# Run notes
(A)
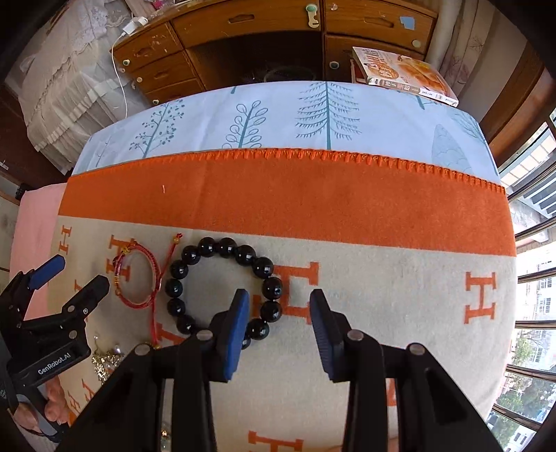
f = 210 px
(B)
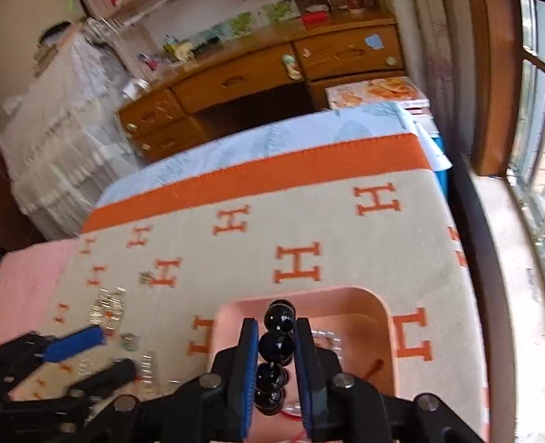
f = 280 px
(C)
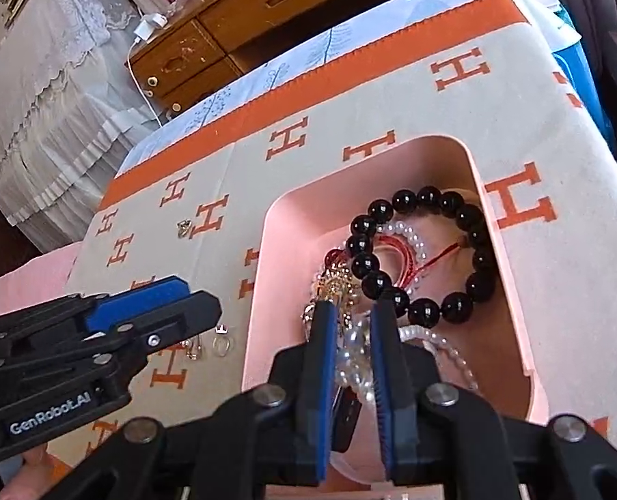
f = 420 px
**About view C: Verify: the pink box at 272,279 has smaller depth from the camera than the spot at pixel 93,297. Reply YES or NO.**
NO

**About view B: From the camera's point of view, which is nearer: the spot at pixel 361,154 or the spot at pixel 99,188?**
the spot at pixel 361,154

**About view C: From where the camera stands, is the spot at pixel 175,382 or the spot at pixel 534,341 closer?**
the spot at pixel 534,341

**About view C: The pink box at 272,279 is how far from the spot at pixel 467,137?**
159 mm

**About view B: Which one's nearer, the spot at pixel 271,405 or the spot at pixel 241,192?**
the spot at pixel 271,405

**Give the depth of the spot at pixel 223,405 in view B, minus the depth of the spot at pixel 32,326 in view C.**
-108 mm

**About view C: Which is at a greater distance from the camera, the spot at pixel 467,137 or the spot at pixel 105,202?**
the spot at pixel 105,202

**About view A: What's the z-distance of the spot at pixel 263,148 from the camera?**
174 mm

